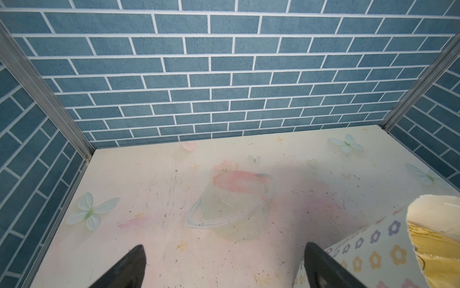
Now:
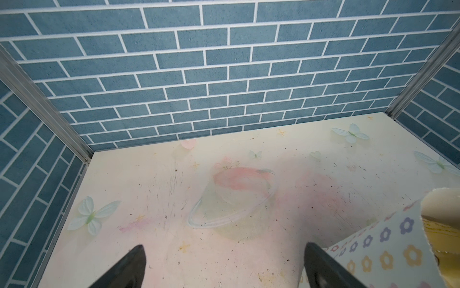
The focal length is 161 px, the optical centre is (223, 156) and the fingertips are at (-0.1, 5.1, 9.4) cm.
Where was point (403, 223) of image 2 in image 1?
[391, 225]
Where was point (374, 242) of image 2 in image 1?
[365, 244]
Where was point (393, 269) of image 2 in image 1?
[381, 268]
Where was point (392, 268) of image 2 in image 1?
[380, 267]
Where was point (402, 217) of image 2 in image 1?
[391, 220]
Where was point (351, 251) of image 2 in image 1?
[344, 253]
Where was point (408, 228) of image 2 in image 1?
[395, 230]
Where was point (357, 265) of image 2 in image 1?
[348, 265]
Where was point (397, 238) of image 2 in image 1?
[385, 240]
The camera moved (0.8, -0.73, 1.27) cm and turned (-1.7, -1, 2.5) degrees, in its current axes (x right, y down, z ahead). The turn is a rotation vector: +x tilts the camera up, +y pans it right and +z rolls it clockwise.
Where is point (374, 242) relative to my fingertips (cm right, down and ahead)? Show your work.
Same point in image 1: (365, 244)
Lens distortion: small
Without the rotation = (365, 244) rotated by (1.7, 1, -2.5) degrees = (371, 233)
Disparity in y = 233 - 242 = -9 px, too small to triangulate
Depth ≈ 15.2 cm
Right of the camera ≈ 14.3 cm
Down from the camera ≈ 7.5 cm
From the fingertips = (right, down, depth) - fingertips = (14.3, 7.5, 15.2) - (-0.1, 5.1, 9.4) = (14.4, 2.4, 5.8) cm
Would closing now pinch that exact spot? no
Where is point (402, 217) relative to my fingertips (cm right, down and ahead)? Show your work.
Same point in image 1: (391, 220)
Lens distortion: small
Without the rotation = (391, 220) rotated by (1.7, 1, -2.5) degrees = (398, 208)
Disparity in y = 208 - 217 = -9 px, too small to triangulate
Depth ≈ 13.8 cm
Right of the camera ≈ 15.4 cm
Down from the camera ≈ 4.8 cm
From the fingertips = (right, down, depth) - fingertips = (15.4, 4.8, 13.8) - (-0.1, 5.1, 9.4) = (15.5, -0.3, 4.4) cm
Would closing now pinch that exact spot? no
